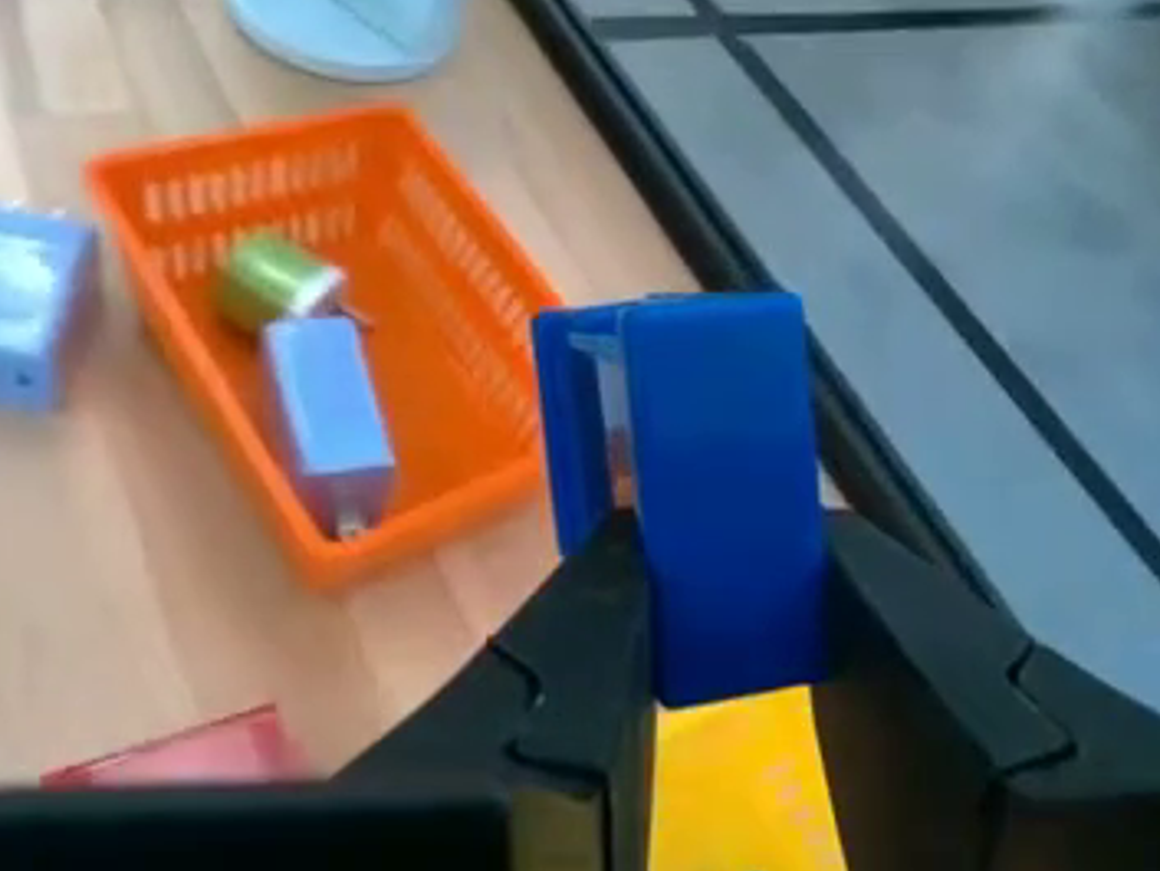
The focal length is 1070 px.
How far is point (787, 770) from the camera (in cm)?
31.6
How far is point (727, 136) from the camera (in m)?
2.046
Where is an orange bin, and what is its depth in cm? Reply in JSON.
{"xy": [303, 287], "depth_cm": 34.6}
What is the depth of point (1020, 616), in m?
1.545
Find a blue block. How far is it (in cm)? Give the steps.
Location: (688, 451)
Edges: (666, 297), (708, 703)
Apparent size = sqrt((708 - 666)^2 + (703 - 297)^2) = 408 px
Real size ≈ 3.5 cm
Depth = focal length * real size / apparent size = 1070 * 3.5 / 408 = 9.2 cm
